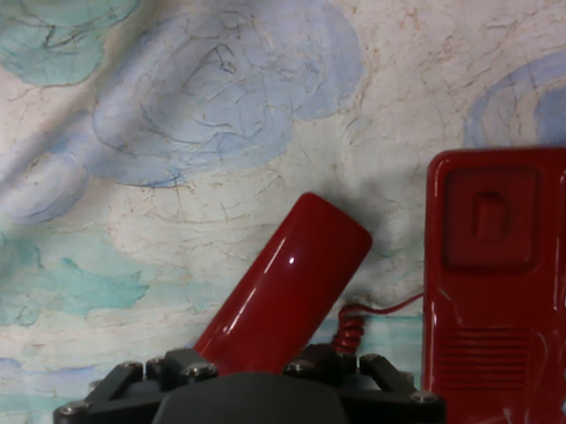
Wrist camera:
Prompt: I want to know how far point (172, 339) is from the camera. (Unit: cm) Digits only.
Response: 31.2

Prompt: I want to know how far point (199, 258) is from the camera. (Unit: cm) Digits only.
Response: 30.7

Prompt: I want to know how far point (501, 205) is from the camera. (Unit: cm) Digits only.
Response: 25.9

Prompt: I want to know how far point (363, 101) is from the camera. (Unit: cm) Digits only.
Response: 29.9

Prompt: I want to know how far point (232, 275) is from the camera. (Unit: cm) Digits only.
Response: 30.9

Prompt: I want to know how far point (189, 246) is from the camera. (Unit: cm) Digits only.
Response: 30.6

